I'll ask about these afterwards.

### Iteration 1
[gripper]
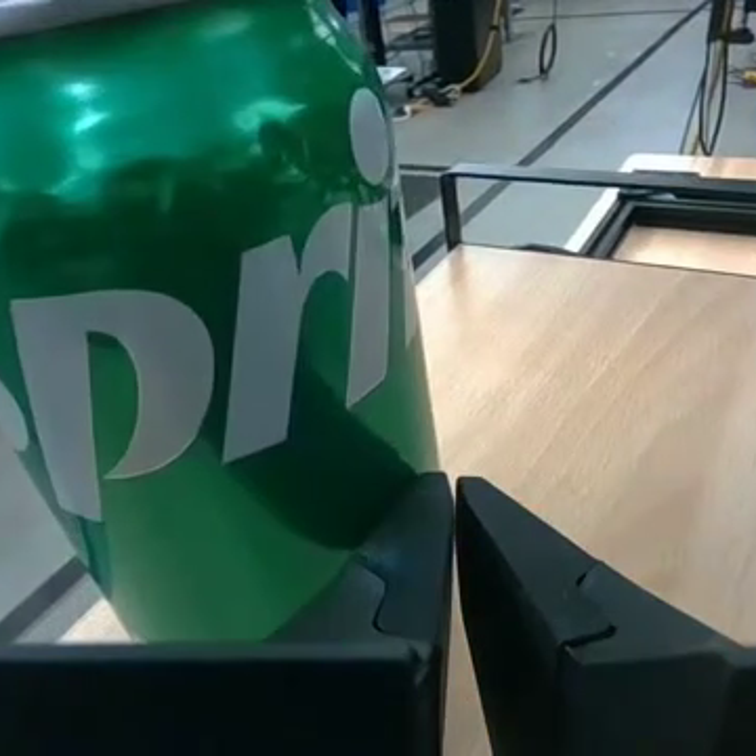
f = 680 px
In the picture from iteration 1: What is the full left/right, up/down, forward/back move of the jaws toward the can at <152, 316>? That's 3.7 centimetres to the left, 3.6 centimetres up and 2.2 centimetres back.

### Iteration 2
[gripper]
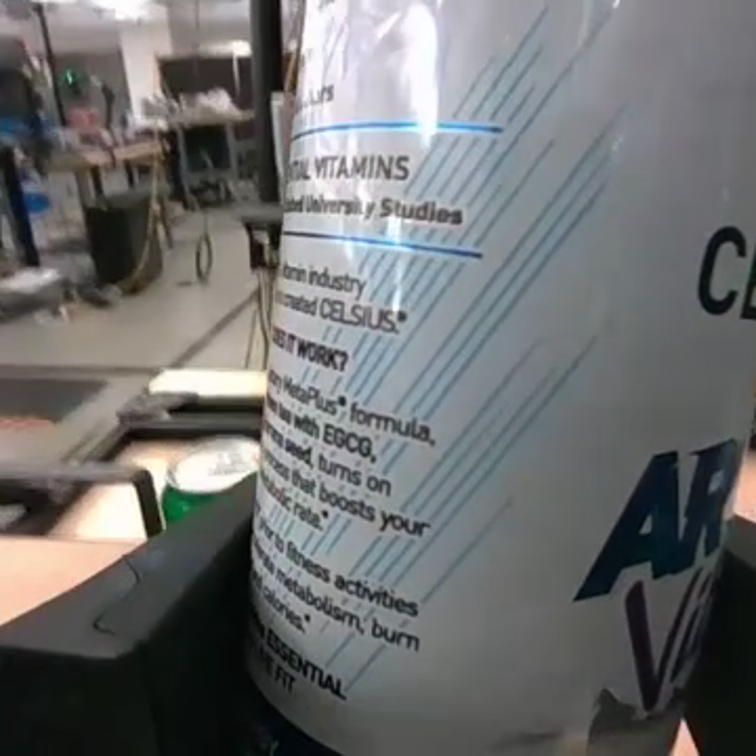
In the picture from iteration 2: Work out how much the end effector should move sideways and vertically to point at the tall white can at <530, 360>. Slide 0.3 centimetres to the right and 3.6 centimetres up.
